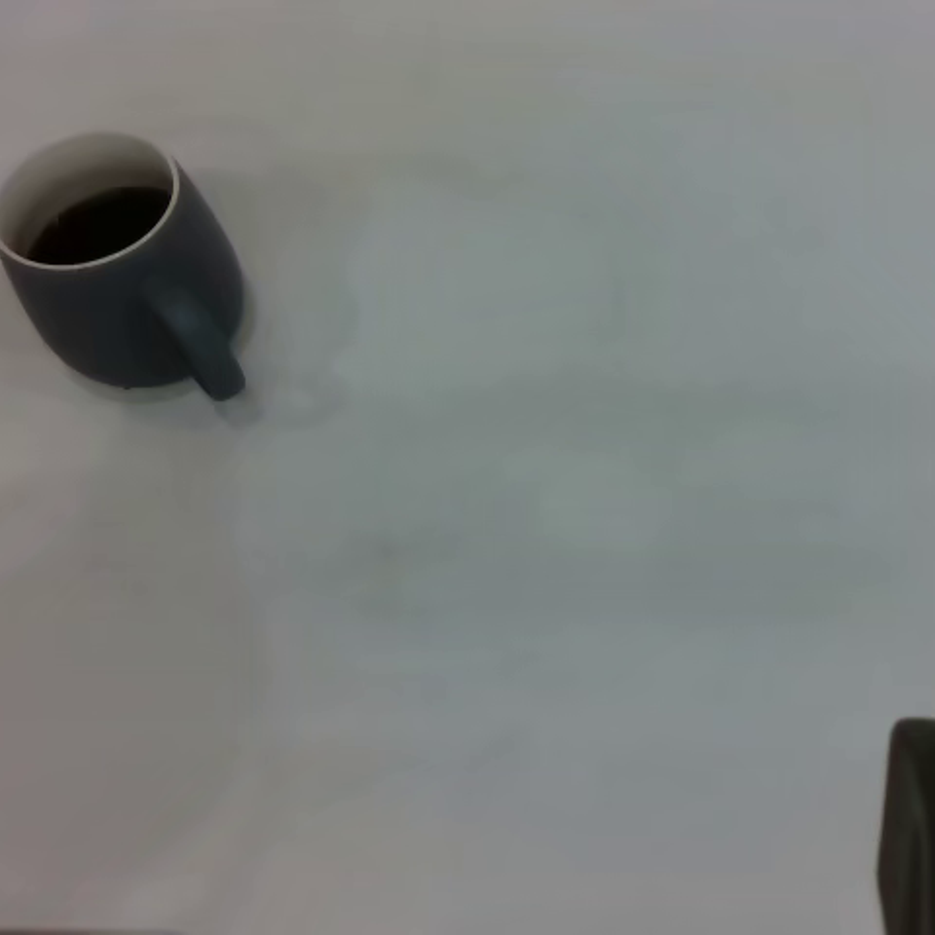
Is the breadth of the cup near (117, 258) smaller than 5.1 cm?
no
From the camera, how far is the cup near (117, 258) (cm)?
Close to 49.4 cm.
